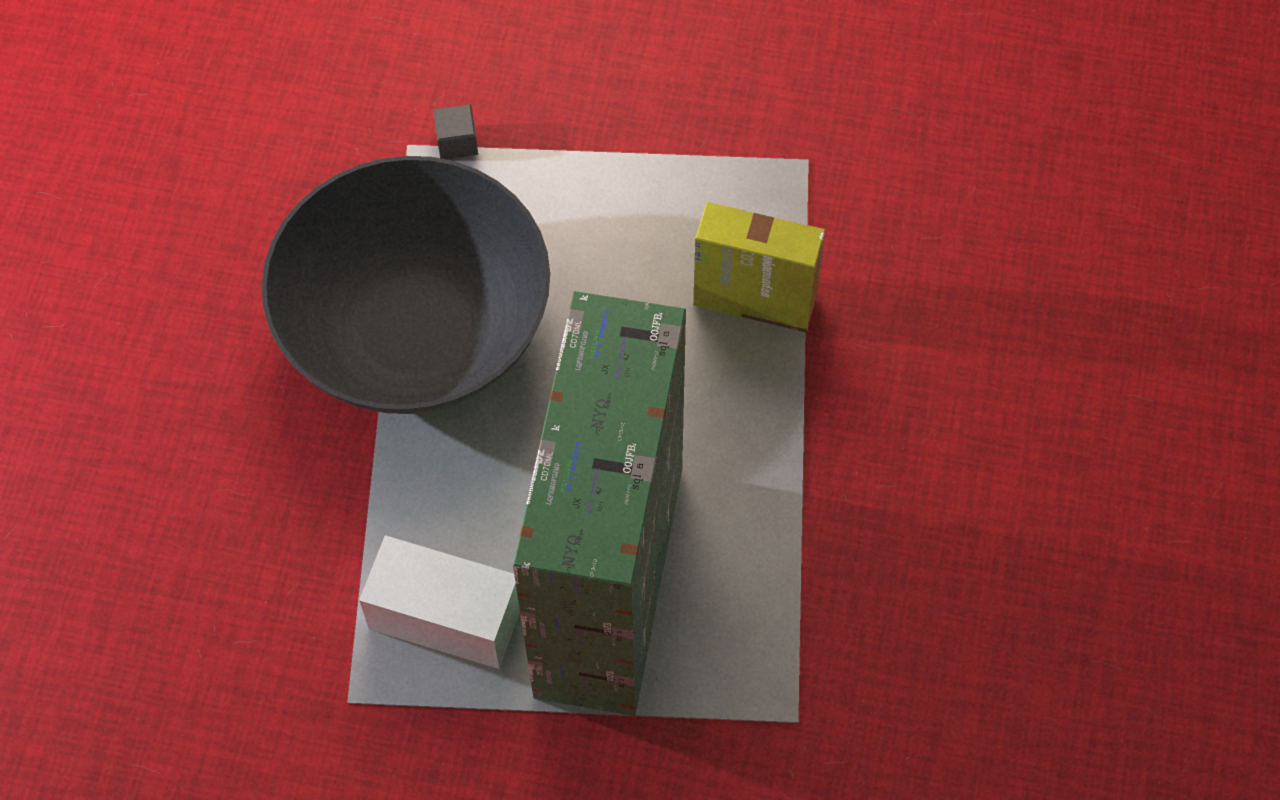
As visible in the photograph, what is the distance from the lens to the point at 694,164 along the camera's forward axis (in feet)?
4.946

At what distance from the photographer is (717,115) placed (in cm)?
152.6

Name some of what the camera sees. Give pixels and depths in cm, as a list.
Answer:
- box (602, 502): 117.0 cm
- bowl (406, 284): 146.5 cm

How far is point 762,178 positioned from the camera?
1503 mm

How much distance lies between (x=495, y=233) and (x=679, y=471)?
20.0 centimetres

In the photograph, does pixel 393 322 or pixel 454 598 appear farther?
pixel 393 322

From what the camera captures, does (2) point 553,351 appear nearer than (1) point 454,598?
No

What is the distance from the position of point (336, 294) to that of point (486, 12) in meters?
0.243

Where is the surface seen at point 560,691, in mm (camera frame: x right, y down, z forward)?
(-46, 169, 1326)

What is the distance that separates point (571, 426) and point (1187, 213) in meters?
0.514

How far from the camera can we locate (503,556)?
1388mm

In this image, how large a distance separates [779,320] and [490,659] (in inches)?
11.33

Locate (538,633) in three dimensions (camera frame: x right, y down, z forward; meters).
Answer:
(-0.055, 0.127, 1.242)

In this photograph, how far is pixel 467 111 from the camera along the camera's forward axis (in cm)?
149.7

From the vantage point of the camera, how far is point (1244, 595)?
1375 mm

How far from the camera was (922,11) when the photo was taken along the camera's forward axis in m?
1.561

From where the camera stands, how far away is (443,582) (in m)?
1.328

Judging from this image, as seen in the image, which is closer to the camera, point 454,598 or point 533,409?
point 454,598
